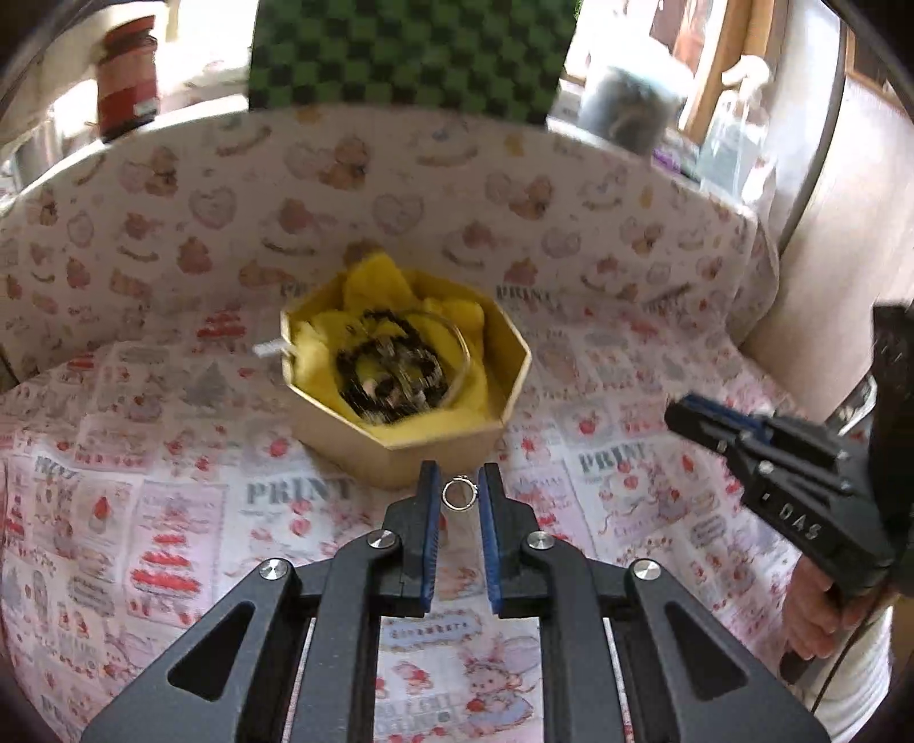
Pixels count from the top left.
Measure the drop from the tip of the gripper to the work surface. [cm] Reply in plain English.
The tips are 3.5cm up.
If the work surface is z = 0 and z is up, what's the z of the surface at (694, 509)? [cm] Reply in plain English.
It's 0.0cm up.
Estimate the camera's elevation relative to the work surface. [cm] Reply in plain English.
The camera is at 15.3cm.
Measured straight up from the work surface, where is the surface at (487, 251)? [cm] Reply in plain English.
Its height is 3.3cm.
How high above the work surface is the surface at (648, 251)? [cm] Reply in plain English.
Its height is 6.0cm.
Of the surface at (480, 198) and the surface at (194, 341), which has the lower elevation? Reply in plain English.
The surface at (194, 341) is lower.
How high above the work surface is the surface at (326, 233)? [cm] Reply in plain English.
It's 4.6cm up.
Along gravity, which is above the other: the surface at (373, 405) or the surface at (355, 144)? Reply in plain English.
The surface at (355, 144) is higher.
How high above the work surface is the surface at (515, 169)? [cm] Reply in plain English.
It's 10.5cm up.
